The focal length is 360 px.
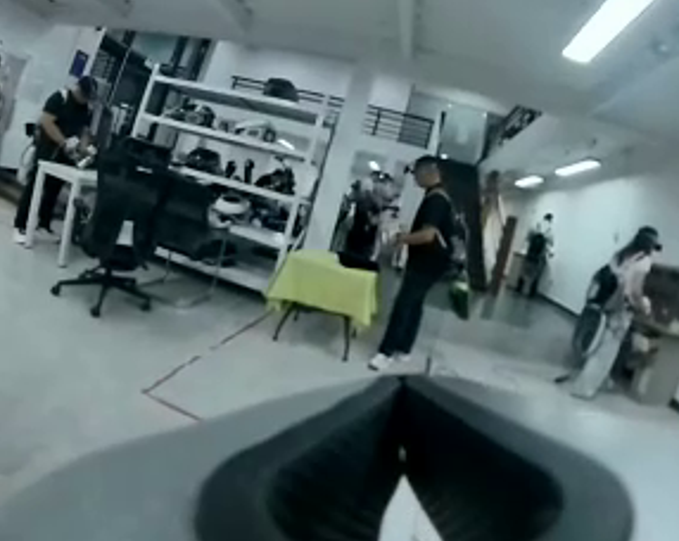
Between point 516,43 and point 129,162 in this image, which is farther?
point 516,43

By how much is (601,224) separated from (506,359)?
2.558 meters

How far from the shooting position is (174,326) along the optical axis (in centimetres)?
248.2

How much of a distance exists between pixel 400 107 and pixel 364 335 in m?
3.517

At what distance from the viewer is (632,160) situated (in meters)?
3.601

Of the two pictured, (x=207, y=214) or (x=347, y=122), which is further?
(x=347, y=122)

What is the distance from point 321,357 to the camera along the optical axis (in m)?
2.703

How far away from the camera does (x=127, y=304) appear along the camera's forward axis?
252.1cm

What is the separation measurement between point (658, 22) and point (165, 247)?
13.842ft

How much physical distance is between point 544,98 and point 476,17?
1.347m

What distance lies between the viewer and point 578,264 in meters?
4.438

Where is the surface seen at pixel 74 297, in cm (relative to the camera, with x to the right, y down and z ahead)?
(-186.8, 25.0, 231.1)

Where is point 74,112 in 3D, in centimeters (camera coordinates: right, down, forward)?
(-258.2, -138.6, 285.0)

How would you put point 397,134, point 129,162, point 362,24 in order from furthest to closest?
point 397,134 → point 362,24 → point 129,162

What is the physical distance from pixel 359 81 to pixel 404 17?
3.488 feet

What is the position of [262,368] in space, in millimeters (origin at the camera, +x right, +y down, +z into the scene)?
(-496, 637, 2314)

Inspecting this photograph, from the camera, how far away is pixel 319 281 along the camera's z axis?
2.586 m

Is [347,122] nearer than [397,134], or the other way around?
[347,122]

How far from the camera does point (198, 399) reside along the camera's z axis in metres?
1.802

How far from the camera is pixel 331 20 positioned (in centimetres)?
321.0

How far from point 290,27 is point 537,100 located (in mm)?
2976

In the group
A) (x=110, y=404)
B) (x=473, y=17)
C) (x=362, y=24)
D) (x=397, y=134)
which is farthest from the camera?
(x=397, y=134)

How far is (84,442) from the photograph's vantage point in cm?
125.7
